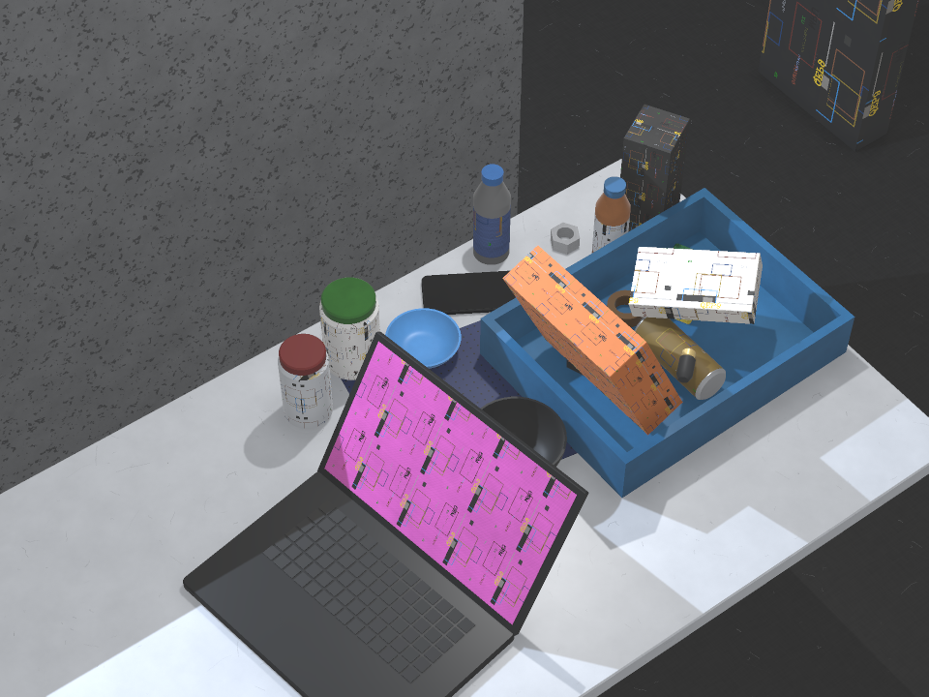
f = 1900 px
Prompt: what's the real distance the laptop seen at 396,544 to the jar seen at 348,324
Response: Looks like 0.30 m.

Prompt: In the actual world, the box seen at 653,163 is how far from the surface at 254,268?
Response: It's about 0.70 m.

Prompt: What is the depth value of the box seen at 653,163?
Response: Depth: 2.60 m.

